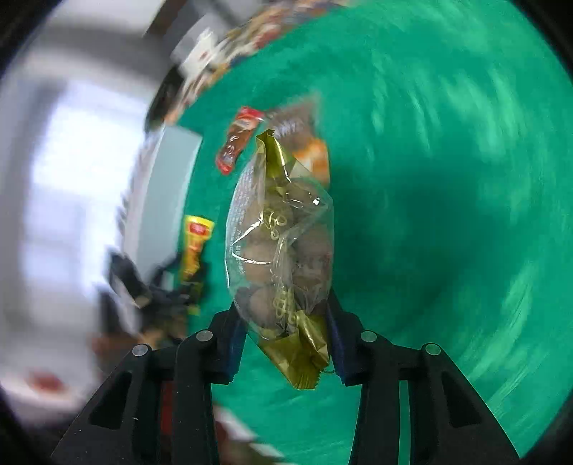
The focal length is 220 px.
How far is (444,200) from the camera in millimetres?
120

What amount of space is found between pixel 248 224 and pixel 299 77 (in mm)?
265

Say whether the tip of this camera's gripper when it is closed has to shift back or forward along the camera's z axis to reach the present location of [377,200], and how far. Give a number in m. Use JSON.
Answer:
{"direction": "forward", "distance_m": 0.028}

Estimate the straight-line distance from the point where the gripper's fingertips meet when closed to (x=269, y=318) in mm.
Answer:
40

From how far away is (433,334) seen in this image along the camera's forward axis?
110 mm

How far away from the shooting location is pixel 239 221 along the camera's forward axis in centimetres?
10.0

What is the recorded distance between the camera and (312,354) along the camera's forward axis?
0.088m

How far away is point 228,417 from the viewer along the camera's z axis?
0.235 metres

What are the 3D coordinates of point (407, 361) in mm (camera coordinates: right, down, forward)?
(47, 47, 65)

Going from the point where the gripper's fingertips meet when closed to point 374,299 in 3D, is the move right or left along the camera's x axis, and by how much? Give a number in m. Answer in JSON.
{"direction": "right", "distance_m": 0.065}

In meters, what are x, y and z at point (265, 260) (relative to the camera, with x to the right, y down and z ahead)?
(-0.007, 0.010, 0.093)

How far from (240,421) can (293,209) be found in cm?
29.4

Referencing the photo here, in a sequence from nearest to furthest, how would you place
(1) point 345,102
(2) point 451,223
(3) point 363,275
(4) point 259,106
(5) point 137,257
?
(2) point 451,223 < (3) point 363,275 < (1) point 345,102 < (4) point 259,106 < (5) point 137,257

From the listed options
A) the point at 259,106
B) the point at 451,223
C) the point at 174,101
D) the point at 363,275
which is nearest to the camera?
the point at 451,223

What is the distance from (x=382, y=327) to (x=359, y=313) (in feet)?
0.070

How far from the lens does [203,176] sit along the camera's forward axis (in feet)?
1.275

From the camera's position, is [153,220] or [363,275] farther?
[153,220]

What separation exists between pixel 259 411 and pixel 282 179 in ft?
0.831

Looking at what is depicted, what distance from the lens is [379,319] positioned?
0.140 metres

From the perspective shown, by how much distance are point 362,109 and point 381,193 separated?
9.0 centimetres

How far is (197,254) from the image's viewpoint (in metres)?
0.350

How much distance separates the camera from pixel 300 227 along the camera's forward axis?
3.81 inches

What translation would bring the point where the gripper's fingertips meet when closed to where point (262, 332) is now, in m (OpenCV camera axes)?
(-0.010, 0.006, -0.039)

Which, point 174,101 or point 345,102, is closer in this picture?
point 345,102

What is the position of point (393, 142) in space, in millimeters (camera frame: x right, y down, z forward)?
(89, -76, 151)

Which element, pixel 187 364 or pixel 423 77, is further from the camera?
pixel 423 77
